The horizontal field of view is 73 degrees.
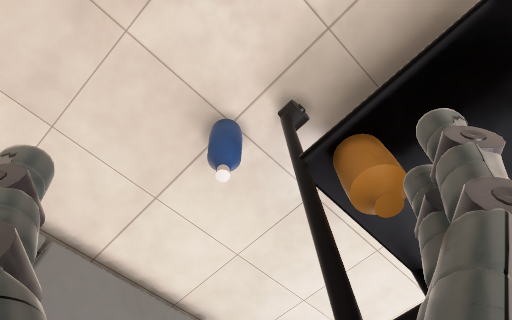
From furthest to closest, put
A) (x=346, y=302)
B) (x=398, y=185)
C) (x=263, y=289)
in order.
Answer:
(x=263, y=289) → (x=398, y=185) → (x=346, y=302)

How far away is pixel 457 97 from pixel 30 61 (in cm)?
115.9

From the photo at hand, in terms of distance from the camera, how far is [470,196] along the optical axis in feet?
0.236

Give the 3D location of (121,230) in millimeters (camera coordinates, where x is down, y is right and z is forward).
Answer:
(277, -529, 1348)

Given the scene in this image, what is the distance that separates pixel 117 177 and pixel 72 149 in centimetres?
17.4

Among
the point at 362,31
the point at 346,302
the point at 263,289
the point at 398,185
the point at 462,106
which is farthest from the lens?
the point at 263,289

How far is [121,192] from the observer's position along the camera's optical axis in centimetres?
126.4

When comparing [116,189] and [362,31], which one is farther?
[116,189]

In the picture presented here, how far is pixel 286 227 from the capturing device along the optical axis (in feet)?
4.513

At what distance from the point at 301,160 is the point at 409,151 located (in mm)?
253

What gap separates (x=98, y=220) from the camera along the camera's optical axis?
4.332 feet

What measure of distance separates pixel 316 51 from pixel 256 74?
0.196 m

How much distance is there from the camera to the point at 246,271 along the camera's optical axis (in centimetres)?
148.4

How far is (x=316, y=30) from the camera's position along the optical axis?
1019 millimetres

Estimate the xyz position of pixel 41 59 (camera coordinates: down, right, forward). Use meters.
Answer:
(-0.301, -0.642, 1.027)

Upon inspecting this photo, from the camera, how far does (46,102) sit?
1090mm

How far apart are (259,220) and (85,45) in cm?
84.6

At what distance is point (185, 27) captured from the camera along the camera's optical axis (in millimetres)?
1000

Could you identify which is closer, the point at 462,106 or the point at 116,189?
the point at 462,106

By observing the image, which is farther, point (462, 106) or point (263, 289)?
point (263, 289)

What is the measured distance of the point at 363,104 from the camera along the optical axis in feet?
2.445

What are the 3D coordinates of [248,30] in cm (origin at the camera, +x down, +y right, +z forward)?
(-38.2, -2.2, 101.1)

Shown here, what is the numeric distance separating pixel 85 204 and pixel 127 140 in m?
0.329
